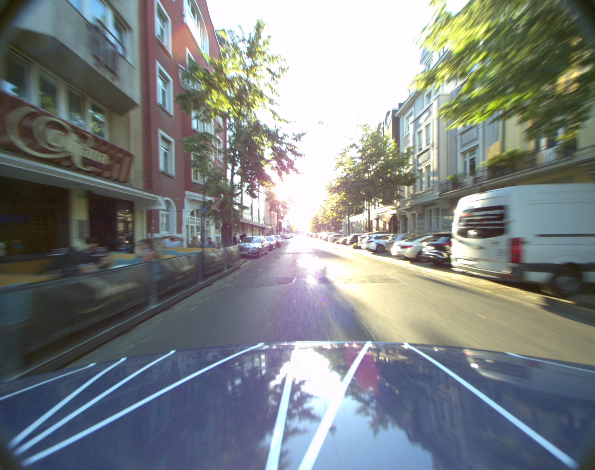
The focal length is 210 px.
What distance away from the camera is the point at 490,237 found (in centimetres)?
635

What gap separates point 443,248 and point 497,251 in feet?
12.1

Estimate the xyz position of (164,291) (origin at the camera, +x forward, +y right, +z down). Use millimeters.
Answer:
(4303, -2767, 1115)

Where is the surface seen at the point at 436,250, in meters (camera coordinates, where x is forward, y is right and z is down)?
(8.74, 5.76, 0.54)

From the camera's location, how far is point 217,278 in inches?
284

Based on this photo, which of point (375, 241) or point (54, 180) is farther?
point (375, 241)

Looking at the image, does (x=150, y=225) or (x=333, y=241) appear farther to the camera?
(x=333, y=241)

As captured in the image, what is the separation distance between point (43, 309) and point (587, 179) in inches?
653

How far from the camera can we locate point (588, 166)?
322 inches

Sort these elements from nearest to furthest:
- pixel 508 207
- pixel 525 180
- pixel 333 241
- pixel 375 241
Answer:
1. pixel 508 207
2. pixel 525 180
3. pixel 375 241
4. pixel 333 241

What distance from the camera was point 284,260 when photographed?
43.3ft

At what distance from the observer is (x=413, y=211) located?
877 inches

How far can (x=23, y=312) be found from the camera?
2.12m

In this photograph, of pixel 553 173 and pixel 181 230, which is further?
pixel 181 230

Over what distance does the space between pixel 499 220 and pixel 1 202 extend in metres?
14.9

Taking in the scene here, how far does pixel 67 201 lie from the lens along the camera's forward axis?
683 centimetres

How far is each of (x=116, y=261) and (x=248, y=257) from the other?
997 cm

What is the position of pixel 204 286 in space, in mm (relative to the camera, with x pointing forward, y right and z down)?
(6160, -2770, 1438)

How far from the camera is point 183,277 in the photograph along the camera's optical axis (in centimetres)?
486

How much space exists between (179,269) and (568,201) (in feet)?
29.3

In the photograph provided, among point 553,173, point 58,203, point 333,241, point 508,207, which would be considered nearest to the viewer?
point 508,207

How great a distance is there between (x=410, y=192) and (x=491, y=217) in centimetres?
2031

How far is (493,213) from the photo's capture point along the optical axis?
16.8 feet
